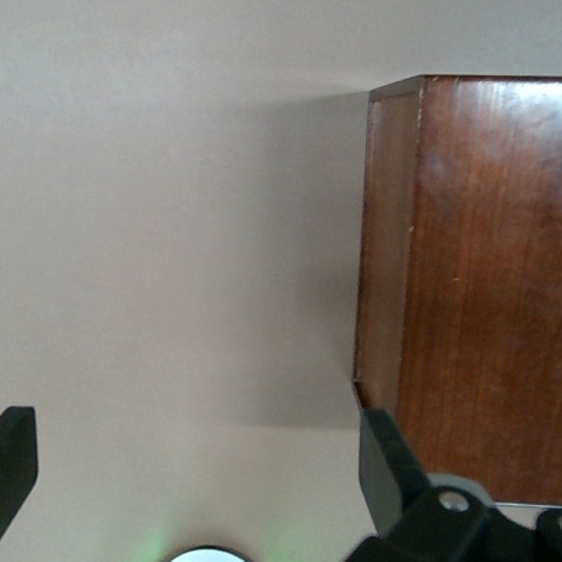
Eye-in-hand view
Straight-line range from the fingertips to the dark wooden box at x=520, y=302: 34.3 cm.
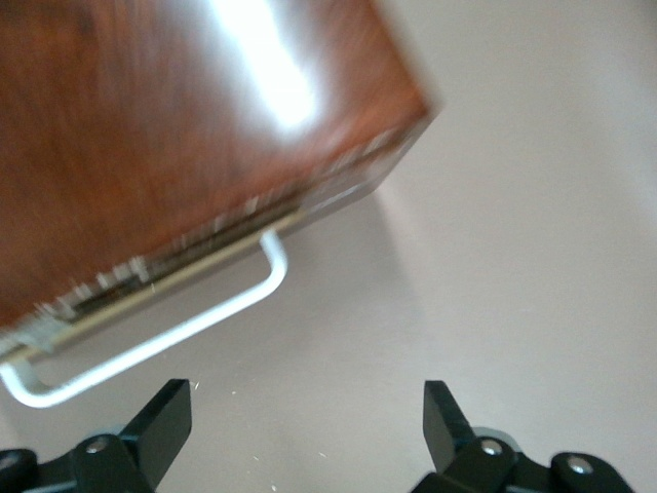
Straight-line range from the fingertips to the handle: 16.3 cm.
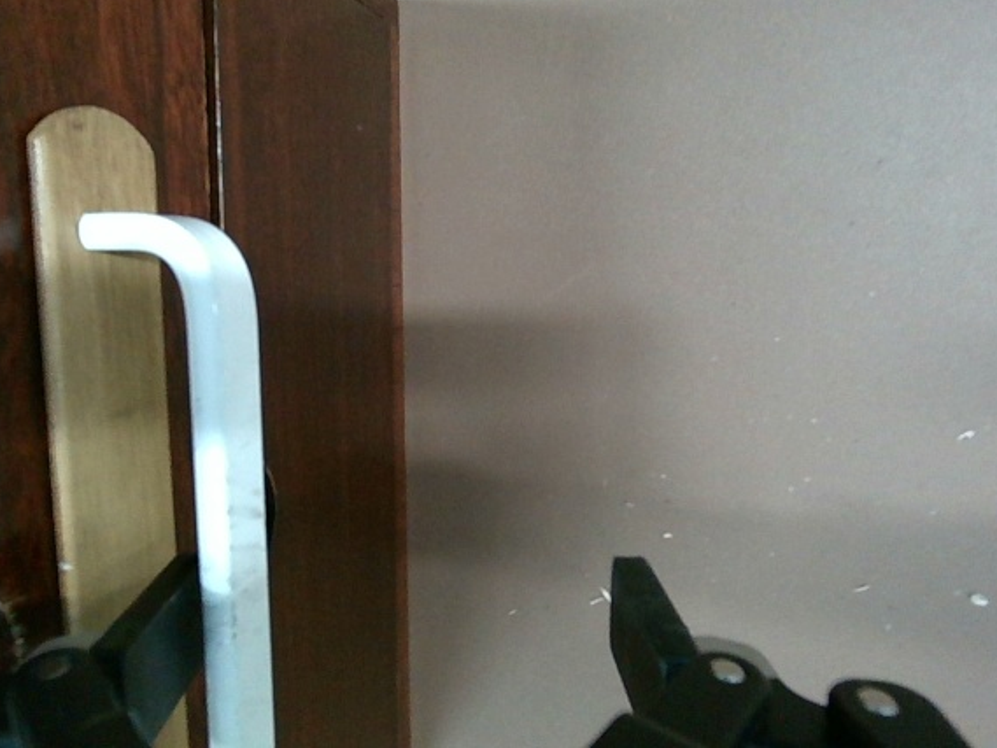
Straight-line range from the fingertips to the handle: 9.3 cm.
